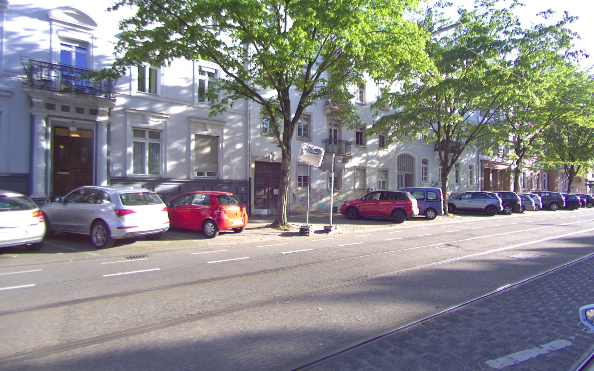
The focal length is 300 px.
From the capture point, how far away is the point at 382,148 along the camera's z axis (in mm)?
23731

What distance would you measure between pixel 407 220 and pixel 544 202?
2145 centimetres

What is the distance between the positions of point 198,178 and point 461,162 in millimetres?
26152

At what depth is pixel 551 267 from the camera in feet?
20.6

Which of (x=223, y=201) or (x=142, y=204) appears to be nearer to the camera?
(x=142, y=204)

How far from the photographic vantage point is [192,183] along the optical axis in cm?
1539

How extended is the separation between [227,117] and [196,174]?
340 cm

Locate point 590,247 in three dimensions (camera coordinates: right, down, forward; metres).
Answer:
(8.12, 1.60, 8.48)

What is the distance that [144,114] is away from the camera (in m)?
14.1

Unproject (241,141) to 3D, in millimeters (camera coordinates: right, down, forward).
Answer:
(-3257, -2469, 17030)

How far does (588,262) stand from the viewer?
6.62 meters

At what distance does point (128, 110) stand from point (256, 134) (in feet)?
21.4

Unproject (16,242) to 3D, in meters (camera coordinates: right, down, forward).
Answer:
(-6.72, 1.24, 7.24)

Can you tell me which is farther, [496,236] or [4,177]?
[4,177]

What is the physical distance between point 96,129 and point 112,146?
0.92m

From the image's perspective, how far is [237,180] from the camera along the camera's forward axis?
1674 centimetres

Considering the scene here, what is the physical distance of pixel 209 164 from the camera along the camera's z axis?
16143mm

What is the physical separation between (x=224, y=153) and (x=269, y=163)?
511 cm

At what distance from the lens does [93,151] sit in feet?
42.6

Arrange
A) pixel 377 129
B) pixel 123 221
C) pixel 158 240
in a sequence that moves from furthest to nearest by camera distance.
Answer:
pixel 377 129 → pixel 158 240 → pixel 123 221

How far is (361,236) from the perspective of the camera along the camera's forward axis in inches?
428

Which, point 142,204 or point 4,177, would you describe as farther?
point 4,177

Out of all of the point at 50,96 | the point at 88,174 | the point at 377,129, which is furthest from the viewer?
the point at 377,129
